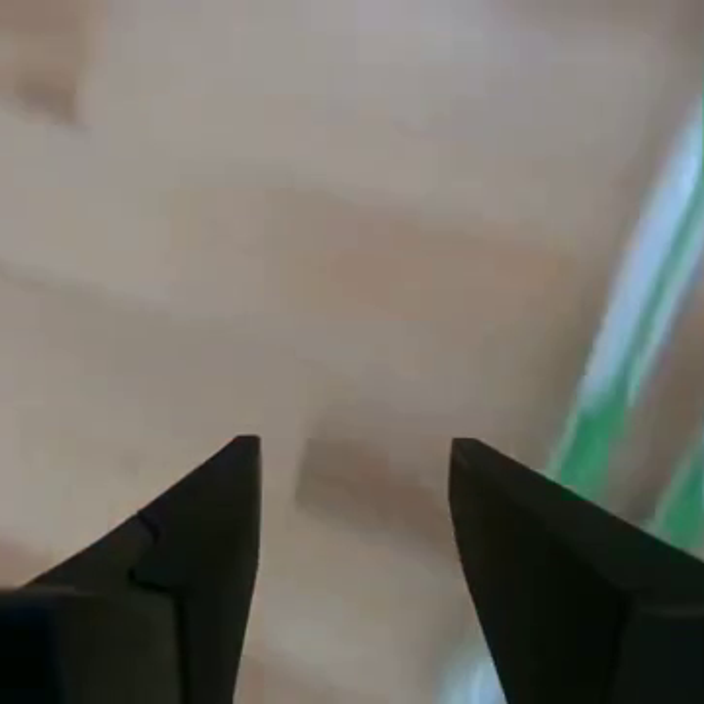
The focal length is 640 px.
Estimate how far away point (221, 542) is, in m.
0.07
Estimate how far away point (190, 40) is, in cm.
15.6
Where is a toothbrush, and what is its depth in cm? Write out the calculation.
Pixel: (683, 214)
Edges: (637, 226), (701, 255)
Size in the image = √((701 − 637)² + (255 − 226)²) = 70 px
True size ≈ 1.5 cm
Distance = focal length × true size / size in the image = 640 × 1.5 / 70 = 13.7 cm
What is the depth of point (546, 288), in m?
0.15
